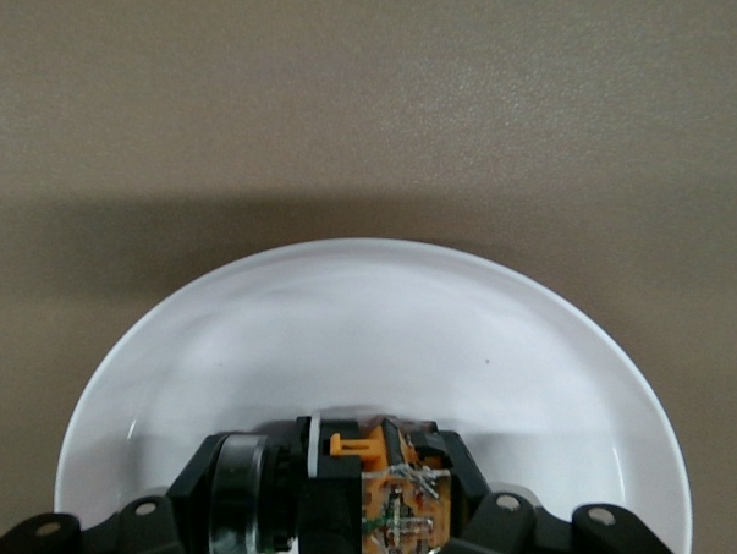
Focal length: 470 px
Work out how far point column 493, row 432 is from the camera's viewpoint. I need it in centimetres.
Answer: Approx. 14.7 centimeters
Checking: how far is the white plate at column 374, row 327 from my camera right now in centimetres?
Answer: Approx. 14.1 centimeters
From where this photo was taken, how far away is point column 502, row 12 in centimetres?
Answer: Approx. 12.6 centimeters
For this image, is the orange switch at column 369, row 448 less than 10 centimeters away from the camera?
Answer: Nope
Point column 471, row 440 further away than point column 254, row 537?
Answer: Yep
